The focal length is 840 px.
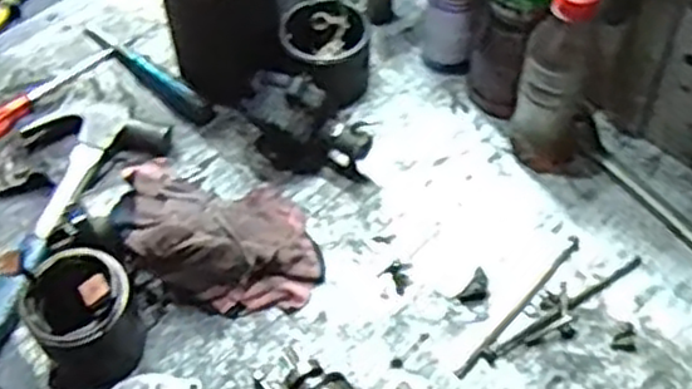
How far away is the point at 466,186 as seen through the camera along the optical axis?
0.776 meters

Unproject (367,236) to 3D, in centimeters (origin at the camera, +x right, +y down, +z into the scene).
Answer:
(1.8, 3.7, 74.5)

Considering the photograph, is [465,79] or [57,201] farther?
[465,79]

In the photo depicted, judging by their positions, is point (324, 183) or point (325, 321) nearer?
point (325, 321)

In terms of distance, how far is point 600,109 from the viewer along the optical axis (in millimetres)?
821

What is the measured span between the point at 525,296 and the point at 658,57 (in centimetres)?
23.5

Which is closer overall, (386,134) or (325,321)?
(325,321)

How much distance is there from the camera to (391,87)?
853mm

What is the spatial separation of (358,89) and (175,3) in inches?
7.89

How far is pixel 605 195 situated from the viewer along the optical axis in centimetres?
76.7

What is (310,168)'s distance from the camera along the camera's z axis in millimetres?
784

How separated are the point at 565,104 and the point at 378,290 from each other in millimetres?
218

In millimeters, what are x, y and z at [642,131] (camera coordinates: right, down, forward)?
(272, -59, 795)

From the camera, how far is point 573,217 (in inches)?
29.70

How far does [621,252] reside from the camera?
733 mm

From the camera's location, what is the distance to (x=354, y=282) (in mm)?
717

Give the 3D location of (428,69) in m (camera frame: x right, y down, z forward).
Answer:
(0.083, -0.127, 0.859)

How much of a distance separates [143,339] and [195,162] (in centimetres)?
18.4

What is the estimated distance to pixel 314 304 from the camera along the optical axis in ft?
2.304

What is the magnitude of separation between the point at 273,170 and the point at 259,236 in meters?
0.112

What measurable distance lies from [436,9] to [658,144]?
0.239 metres
